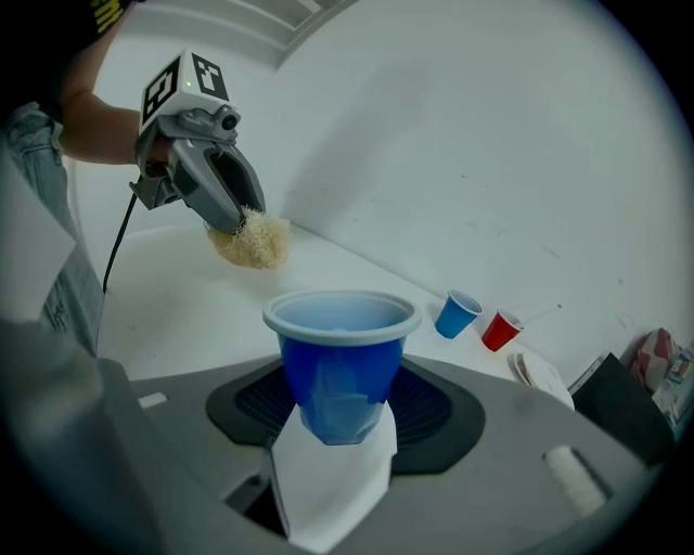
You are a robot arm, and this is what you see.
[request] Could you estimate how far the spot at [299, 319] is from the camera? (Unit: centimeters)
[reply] Approx. 9.4 cm.
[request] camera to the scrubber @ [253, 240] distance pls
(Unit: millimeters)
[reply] Approx. 114 mm.
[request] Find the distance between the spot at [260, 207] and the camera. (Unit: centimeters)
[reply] Approx. 15.8 cm.
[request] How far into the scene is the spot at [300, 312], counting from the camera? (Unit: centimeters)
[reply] Approx. 9.5 cm.
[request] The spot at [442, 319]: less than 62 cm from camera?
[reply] Yes.
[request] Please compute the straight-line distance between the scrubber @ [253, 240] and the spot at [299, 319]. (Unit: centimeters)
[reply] Approx. 7.0 cm.
